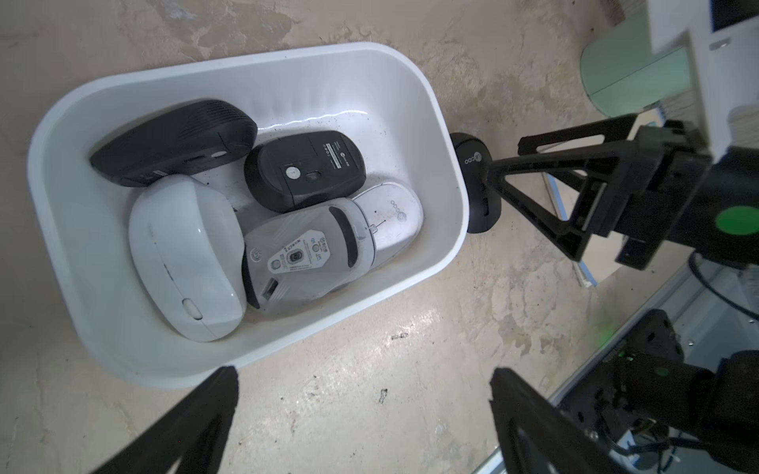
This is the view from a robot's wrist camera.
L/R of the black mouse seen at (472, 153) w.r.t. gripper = Right
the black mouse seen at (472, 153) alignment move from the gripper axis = Right: 102 millimetres, then up: 34 millimetres
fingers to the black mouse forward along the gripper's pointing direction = 196 millimetres
